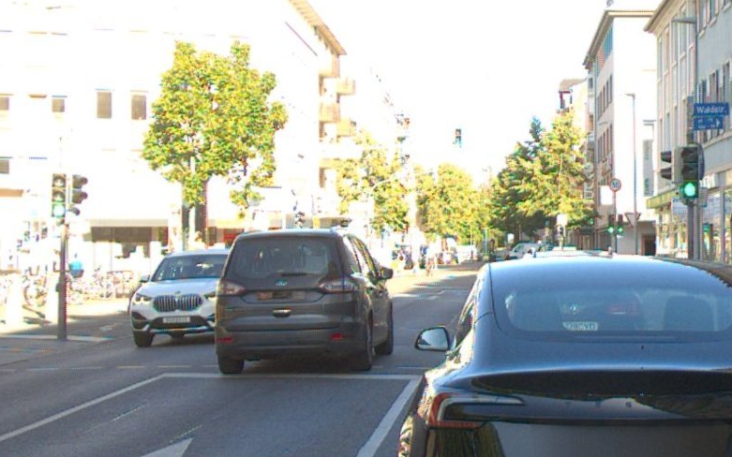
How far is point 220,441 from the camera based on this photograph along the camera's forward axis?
40.3 ft

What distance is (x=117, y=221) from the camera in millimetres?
81853

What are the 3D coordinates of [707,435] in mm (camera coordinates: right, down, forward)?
(1256, 731, 5481)

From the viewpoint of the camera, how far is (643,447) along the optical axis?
5451mm

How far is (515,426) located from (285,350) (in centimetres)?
1243

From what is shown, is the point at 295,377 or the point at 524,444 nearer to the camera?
the point at 524,444

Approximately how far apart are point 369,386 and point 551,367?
1117cm

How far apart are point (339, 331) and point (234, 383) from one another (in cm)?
134

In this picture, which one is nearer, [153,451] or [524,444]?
[524,444]

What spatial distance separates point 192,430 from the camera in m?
13.1

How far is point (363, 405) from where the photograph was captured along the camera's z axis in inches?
576

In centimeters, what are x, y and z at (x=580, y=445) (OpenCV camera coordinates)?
(79, 76, 553)

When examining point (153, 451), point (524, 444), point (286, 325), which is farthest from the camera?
point (286, 325)

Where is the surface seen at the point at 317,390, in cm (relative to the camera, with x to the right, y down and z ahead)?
(-51, 166, 1638)

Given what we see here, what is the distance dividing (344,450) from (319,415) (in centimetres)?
254

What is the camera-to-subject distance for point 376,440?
1215 cm

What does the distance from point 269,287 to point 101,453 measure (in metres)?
6.03

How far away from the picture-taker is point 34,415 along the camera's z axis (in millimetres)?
15100

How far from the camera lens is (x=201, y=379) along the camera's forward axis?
18342 mm

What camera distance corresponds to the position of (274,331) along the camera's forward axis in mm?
17868

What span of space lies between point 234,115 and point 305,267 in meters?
27.1

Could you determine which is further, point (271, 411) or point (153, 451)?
point (271, 411)

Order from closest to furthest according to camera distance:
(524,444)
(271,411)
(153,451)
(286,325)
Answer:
(524,444), (153,451), (271,411), (286,325)
